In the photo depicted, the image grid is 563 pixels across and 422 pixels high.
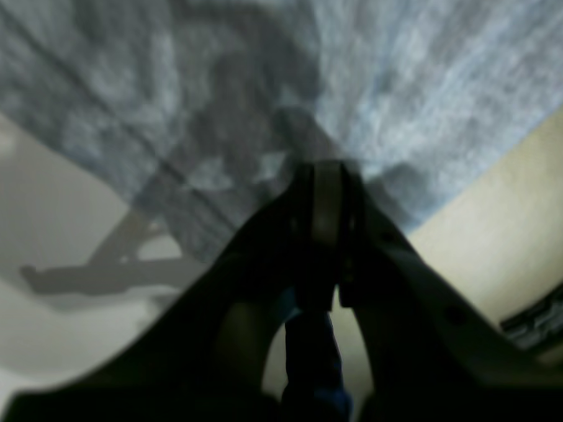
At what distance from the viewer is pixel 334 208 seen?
0.319 ft

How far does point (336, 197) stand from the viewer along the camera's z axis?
0.323 feet

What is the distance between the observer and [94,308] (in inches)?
5.56

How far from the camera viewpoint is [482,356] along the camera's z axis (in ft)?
0.172

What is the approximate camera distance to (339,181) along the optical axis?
0.101 metres

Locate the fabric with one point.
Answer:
(413, 78)

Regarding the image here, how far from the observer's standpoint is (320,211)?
0.097m

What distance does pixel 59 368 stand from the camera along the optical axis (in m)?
0.157

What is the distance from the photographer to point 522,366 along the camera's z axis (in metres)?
0.051
